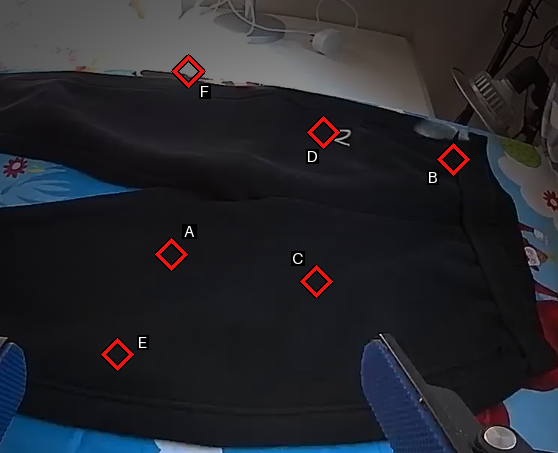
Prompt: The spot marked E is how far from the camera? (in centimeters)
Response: 32.9 cm

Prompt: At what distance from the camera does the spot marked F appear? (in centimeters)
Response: 74.8 cm

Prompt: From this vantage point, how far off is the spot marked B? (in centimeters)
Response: 54.7 cm

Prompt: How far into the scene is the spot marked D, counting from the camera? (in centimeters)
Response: 56.6 cm

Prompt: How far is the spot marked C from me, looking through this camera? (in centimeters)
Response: 39.2 cm

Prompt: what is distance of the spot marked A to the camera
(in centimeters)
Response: 40.1 cm

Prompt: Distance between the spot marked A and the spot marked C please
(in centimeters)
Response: 13.0 cm

